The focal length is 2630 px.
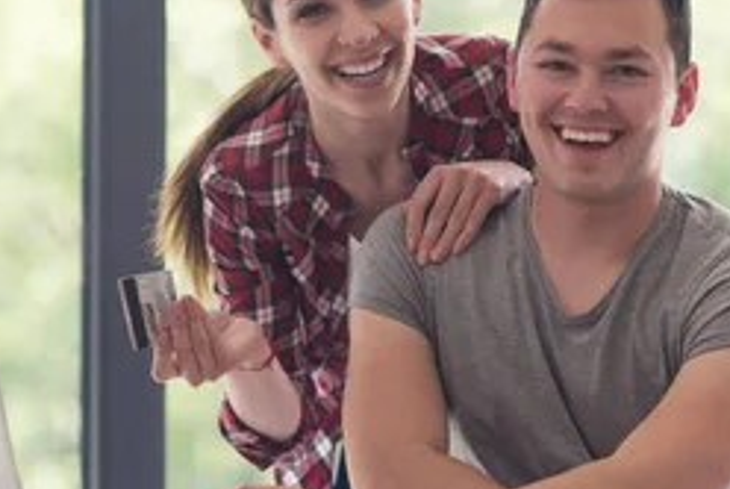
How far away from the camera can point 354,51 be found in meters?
3.11

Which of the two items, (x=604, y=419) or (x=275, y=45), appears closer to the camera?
(x=604, y=419)

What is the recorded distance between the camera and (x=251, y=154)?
3.25 m

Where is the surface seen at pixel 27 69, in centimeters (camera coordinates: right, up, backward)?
(-49, 26, -387)

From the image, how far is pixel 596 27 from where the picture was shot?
2.78 metres

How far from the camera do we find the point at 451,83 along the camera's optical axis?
330 cm

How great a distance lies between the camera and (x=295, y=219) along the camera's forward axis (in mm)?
3219

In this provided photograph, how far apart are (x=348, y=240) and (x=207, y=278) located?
0.23 metres

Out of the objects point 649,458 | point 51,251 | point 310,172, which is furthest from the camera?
point 51,251

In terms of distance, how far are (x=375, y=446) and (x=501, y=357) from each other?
0.17m

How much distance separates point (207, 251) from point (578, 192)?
71cm

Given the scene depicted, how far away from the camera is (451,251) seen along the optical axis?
9.35 feet

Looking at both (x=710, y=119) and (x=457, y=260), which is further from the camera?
(x=710, y=119)

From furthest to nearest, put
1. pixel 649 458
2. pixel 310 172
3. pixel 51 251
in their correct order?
1. pixel 51 251
2. pixel 310 172
3. pixel 649 458

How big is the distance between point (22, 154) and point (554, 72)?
129 cm

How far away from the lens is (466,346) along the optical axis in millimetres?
2799

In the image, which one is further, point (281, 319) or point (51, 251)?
point (51, 251)

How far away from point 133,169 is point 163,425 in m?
0.39

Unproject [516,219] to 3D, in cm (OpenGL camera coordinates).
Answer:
(17, 3, -288)

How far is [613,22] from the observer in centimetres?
279

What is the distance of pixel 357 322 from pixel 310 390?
51 centimetres

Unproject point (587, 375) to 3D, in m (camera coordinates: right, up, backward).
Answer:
(0.23, -0.14, -2.74)

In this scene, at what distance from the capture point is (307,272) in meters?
3.25
